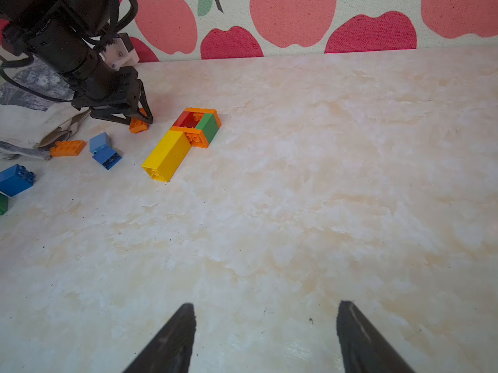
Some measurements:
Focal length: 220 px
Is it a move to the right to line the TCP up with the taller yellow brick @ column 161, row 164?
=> No
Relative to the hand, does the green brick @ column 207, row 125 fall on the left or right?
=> Left
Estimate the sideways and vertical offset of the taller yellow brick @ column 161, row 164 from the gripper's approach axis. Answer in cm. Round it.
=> 16 centimeters left, 3 centimeters down
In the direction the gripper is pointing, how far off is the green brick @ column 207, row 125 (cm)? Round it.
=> About 33 centimeters
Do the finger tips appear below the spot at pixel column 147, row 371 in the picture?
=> No
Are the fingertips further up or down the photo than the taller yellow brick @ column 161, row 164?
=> Down
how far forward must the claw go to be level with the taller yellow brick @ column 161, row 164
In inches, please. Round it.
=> About 10 inches
